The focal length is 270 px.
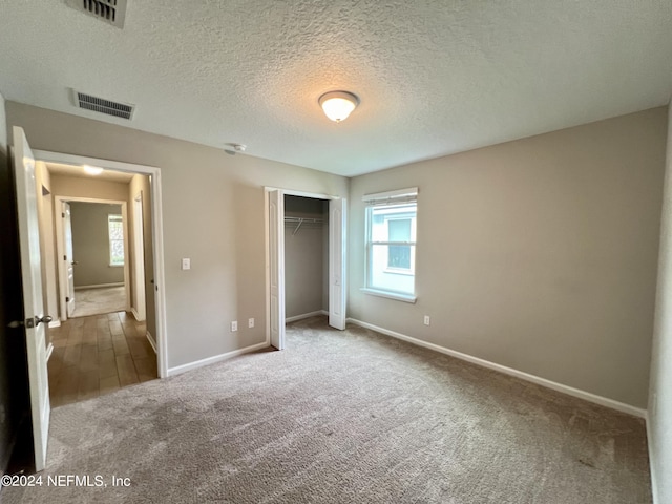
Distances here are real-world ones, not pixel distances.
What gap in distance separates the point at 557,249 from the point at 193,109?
350 cm

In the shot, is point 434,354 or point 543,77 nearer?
point 543,77

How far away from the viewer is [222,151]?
3180 millimetres

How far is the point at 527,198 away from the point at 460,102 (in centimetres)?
136

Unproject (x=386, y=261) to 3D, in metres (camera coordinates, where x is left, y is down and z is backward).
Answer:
(-0.82, 0.16, -4.32)

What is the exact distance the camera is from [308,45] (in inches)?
57.9

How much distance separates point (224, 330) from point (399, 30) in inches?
129

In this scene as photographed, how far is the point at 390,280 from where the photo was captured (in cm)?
427

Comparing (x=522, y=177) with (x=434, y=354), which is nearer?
(x=522, y=177)

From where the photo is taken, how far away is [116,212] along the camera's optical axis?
25.9 feet

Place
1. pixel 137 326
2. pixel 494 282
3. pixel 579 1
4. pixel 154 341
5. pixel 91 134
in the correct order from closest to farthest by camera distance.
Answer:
1. pixel 579 1
2. pixel 91 134
3. pixel 494 282
4. pixel 154 341
5. pixel 137 326

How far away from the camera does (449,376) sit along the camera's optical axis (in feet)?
9.43

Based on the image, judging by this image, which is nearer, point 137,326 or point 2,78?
point 2,78

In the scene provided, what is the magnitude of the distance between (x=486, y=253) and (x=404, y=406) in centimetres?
188

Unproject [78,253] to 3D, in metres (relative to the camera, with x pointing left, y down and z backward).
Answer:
(7.05, 0.04, -7.38)

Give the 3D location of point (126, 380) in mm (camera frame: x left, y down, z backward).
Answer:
(2175, 1335, -2801)

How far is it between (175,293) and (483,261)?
344 centimetres

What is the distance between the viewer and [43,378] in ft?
6.42

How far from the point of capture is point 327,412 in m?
2.29

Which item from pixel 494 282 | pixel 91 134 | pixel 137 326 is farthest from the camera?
pixel 137 326

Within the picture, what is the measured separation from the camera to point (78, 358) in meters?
3.29

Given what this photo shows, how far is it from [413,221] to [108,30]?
342 centimetres

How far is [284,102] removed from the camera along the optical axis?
208 centimetres
